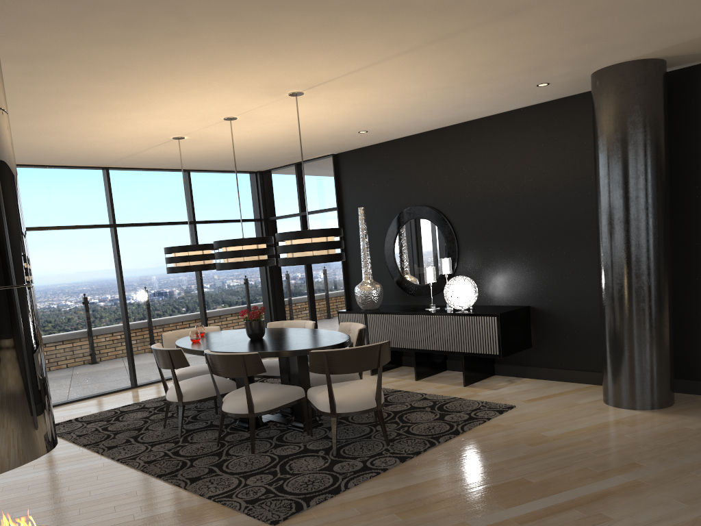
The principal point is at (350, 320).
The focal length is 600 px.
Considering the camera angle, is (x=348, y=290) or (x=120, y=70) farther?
(x=348, y=290)

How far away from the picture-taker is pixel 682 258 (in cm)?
515

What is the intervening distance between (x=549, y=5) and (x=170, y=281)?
5.92 m

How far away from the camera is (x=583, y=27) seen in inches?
147

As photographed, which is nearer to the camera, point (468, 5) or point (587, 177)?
point (468, 5)

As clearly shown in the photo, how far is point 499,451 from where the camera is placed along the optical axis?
428cm

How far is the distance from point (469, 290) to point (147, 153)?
382cm

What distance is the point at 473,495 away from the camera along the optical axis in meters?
3.58

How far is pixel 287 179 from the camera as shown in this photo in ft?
28.0

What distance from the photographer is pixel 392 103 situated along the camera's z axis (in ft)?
17.5

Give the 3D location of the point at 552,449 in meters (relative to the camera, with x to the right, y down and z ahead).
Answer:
(1.41, 0.90, 4.22)

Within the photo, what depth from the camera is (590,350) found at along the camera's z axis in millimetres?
5835

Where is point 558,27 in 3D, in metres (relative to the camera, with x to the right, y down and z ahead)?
(1.27, -1.79, 3.70)

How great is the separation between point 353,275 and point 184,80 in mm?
4125

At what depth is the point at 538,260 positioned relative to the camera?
19.9ft

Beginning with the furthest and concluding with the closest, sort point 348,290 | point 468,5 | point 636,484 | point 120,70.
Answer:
point 348,290, point 120,70, point 636,484, point 468,5

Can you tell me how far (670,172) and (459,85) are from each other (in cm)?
195

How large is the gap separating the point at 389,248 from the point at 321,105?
252 centimetres

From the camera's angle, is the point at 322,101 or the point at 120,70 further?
the point at 322,101

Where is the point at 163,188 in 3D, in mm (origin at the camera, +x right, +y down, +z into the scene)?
(-2429, -1721, 7870)

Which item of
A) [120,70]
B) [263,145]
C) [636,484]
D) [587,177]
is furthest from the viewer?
[263,145]

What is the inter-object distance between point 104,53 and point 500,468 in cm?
349

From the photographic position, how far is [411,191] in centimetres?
706
